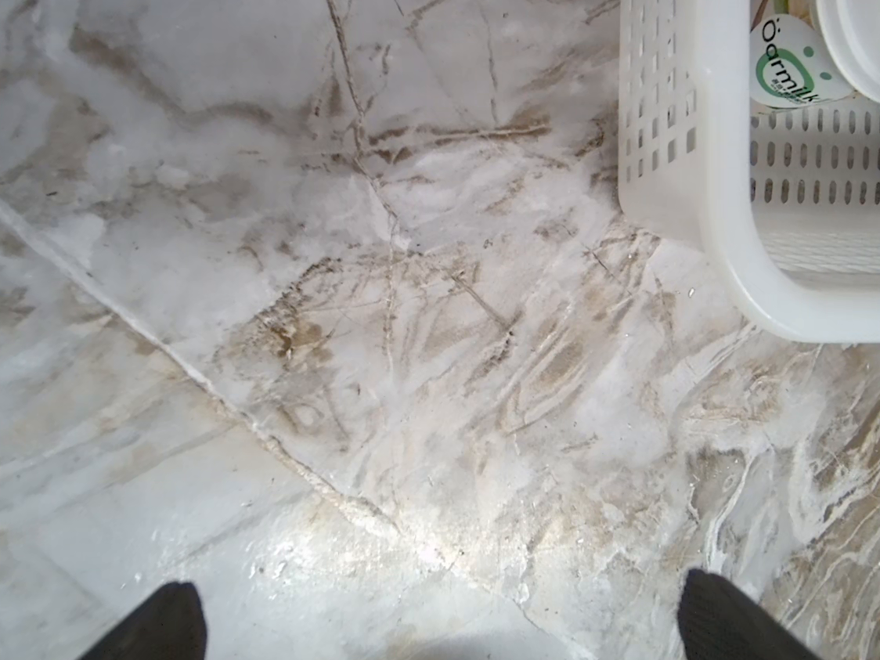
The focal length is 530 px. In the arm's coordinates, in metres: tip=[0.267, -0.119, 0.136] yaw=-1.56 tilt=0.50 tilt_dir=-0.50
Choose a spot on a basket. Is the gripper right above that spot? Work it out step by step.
Basket: pixel (777, 194)
Where the gripper would land: (365, 423)
Error right in the picture ≈ 0.192 m
Error up in the picture ≈ 0.093 m
Picture right, in the arm's axes = (cos(yaw), sin(yaw)) = (cos(-1.56), sin(-1.56)) = (0.011, -1.000)
Picture up, in the arm's axes = (-sin(yaw), cos(yaw)) = (1.000, 0.011)
Move = error right × picture right + error up × picture up = 0.192 × (0.011, -1.000) + 0.093 × (1.000, 0.011) = (0.095, -0.191) m
Target = tip + move = (0.267, -0.119) + (0.095, -0.191) = (0.362, -0.310) m
Length of the move = √(0.095² + (-0.191)²) = 0.213 m
Lined up (within 0.02 m)? 0.213 ≥ 0.02, so no
